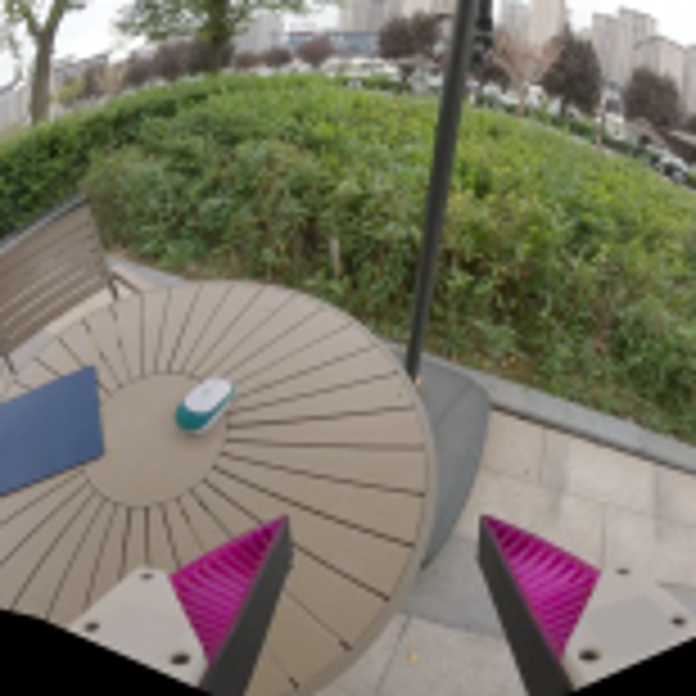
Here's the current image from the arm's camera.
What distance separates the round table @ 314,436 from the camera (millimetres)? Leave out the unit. 512
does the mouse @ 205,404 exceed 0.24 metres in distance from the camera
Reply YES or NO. YES
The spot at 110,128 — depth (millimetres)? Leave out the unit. 2640
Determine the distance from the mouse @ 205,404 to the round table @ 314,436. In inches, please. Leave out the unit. 6.1
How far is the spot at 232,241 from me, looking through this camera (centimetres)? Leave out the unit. 211.8
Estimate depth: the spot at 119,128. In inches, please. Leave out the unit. 104.9
